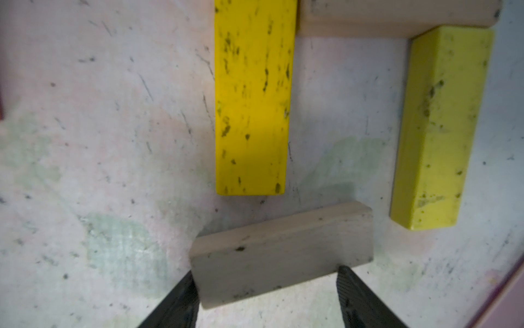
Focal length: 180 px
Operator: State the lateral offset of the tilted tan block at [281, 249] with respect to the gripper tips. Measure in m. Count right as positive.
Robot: +0.007
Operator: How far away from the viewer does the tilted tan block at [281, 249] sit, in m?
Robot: 0.085
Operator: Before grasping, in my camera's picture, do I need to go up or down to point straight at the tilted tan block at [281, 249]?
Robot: up
